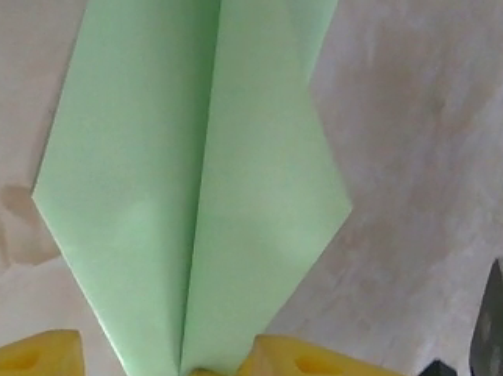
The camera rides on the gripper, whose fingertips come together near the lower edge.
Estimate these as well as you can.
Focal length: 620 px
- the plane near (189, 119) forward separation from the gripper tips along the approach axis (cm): 9.6
